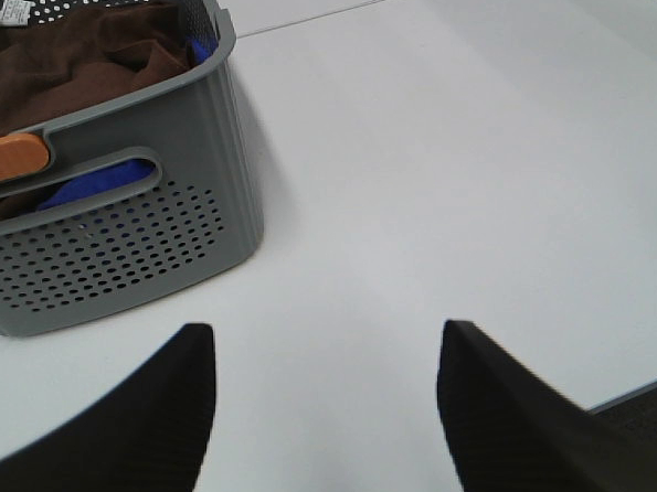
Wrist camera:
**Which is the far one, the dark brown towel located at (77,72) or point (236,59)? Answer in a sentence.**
Of the pair the dark brown towel located at (77,72) and point (236,59), the one farther out is point (236,59).

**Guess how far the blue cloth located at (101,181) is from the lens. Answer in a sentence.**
In this image, the depth of the blue cloth located at (101,181) is roughly 33.8 centimetres.

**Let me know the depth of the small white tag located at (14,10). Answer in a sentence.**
The small white tag located at (14,10) has a depth from the camera of 54.1 centimetres.

